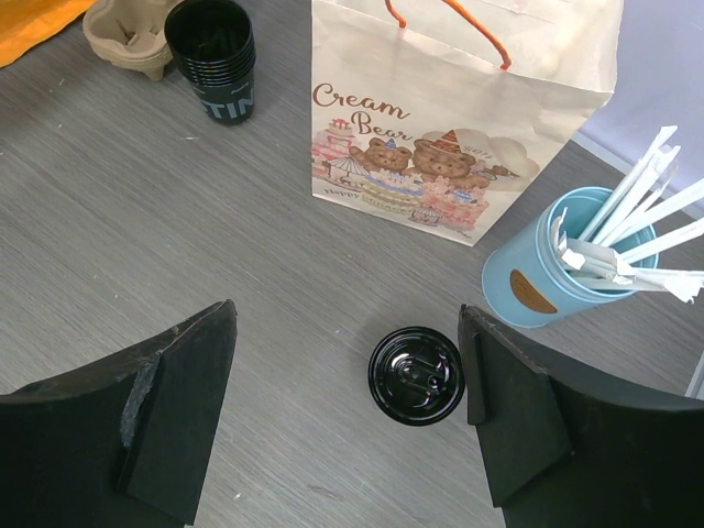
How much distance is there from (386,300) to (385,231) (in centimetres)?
8.7

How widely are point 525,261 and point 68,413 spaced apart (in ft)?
1.346

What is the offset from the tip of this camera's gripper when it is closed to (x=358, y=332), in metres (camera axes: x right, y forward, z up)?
(0.008, 0.341, -0.061)

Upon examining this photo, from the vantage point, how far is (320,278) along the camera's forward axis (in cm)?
50.7

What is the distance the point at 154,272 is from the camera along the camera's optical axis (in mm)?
491

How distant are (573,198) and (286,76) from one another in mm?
405

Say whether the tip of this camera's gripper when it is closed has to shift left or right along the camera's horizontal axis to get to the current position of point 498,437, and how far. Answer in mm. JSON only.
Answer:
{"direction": "right", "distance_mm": 39}

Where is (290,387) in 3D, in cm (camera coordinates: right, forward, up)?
(-6.8, 46.6, -13.4)

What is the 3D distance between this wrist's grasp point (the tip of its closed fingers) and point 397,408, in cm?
27.6

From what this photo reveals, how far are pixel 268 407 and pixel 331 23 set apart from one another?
36.5cm

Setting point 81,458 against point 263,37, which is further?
point 263,37

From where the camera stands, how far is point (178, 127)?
0.551 m

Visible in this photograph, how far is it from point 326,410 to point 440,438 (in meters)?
0.127

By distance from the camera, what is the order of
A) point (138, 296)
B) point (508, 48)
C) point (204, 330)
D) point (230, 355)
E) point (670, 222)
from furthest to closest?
point (670, 222), point (138, 296), point (508, 48), point (230, 355), point (204, 330)

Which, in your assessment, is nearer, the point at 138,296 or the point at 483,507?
the point at 483,507

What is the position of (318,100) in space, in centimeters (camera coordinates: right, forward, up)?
(-3.1, 37.5, 14.2)

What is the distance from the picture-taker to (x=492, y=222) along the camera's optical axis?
18.64 inches

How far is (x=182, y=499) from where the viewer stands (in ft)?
0.342

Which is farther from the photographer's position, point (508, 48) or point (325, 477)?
point (325, 477)

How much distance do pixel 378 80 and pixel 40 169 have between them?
441mm

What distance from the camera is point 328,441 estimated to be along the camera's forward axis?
1.484 feet

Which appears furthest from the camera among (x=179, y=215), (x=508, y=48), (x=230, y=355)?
(x=179, y=215)

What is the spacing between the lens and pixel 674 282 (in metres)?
0.325

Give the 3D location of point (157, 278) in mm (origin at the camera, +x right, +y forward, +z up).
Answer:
(-223, 489, -17)

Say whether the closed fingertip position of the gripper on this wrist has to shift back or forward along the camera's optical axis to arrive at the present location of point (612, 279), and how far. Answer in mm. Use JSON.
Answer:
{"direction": "forward", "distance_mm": 187}

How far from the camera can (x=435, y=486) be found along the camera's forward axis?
17.64 inches

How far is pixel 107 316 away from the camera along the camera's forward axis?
0.471 m
